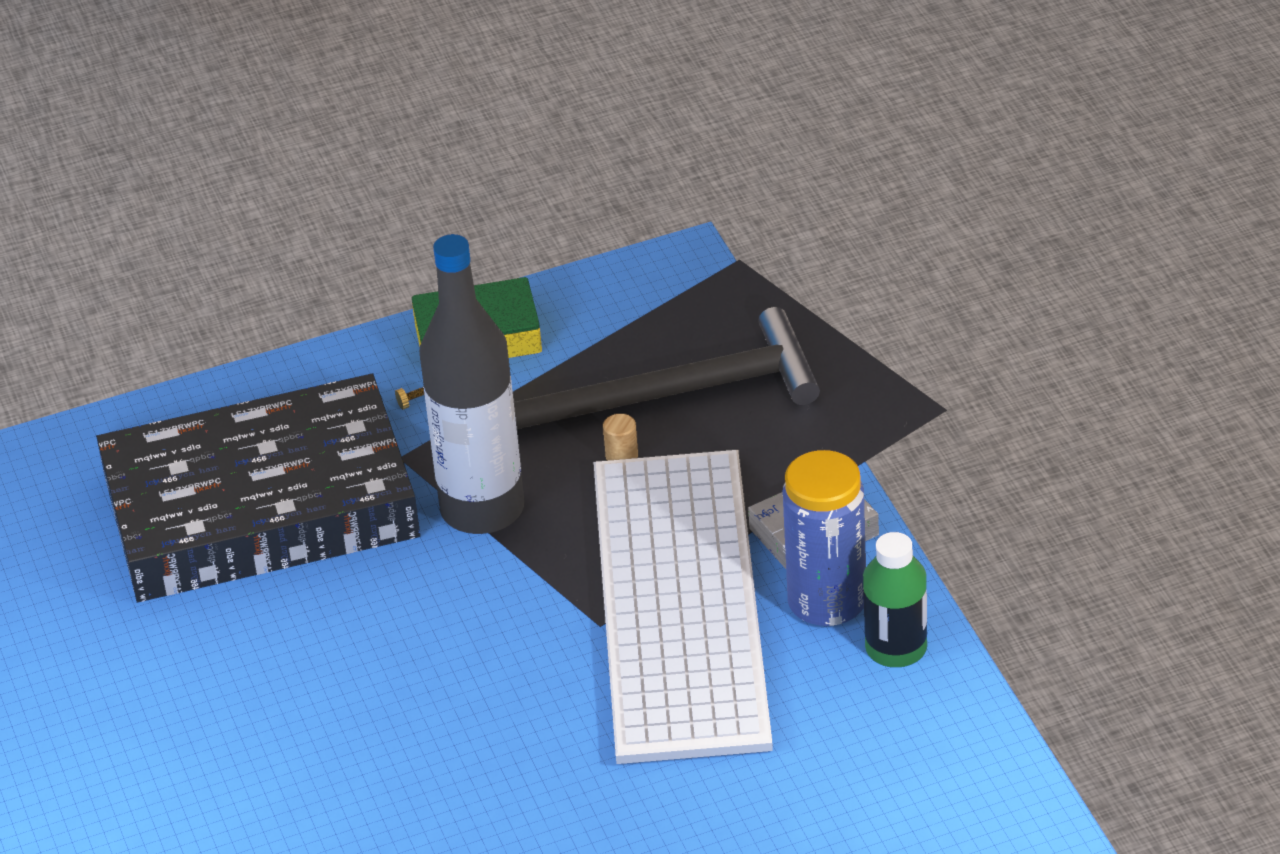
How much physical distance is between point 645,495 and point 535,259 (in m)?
1.409

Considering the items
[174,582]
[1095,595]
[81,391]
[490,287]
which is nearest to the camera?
[174,582]

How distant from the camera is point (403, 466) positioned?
3.452 meters

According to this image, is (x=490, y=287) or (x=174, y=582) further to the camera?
(x=490, y=287)

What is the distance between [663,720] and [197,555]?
1.477ft

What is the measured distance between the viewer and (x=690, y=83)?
16.652 ft

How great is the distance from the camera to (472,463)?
11.149 feet

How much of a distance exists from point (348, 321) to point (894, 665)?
5.260 feet

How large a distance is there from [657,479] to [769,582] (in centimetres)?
15.3

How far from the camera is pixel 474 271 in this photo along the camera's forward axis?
482.2 cm

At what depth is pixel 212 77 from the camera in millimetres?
5146

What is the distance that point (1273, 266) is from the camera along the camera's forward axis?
4740mm

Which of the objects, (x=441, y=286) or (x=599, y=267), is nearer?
(x=441, y=286)

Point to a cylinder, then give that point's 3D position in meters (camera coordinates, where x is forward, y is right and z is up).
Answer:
(620, 437), at (3.484, -0.017, -0.009)

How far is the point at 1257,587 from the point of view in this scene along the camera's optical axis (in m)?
4.342

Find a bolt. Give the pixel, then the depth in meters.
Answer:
(408,396), 3.580 meters

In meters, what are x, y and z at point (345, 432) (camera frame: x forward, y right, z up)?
(3.490, -0.263, -0.005)

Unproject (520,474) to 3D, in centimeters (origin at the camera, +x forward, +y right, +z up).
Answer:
(345.4, -10.6, -4.2)

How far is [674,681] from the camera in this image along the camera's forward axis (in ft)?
10.782
